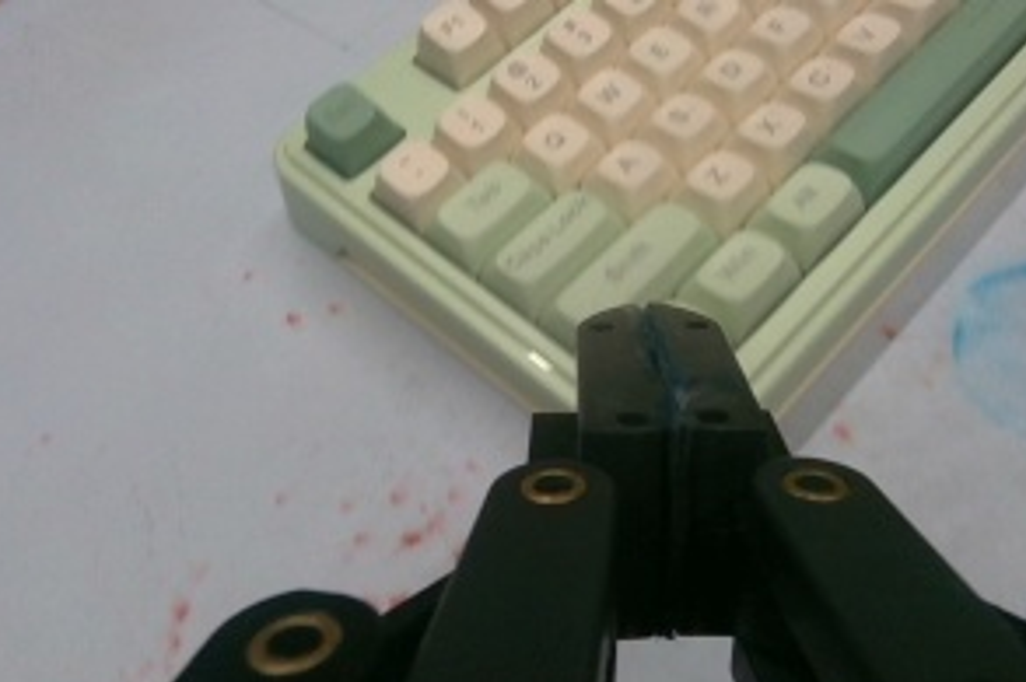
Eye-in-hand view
<question>Should a planner that only sees the right half of the picture be able to grasp the green spacebar @ (884, 134)?</question>
<answer>Yes.</answer>
<question>Counting objects from the left edge of the photo, would the green spacebar @ (884, 134) be counted before the Ctrl key @ (351, 131)?</question>
<answer>No.</answer>
<question>Should the camera swing left or right to bring the keyboard @ (733, 159) toward the centre of the view?</question>
<answer>Right.</answer>
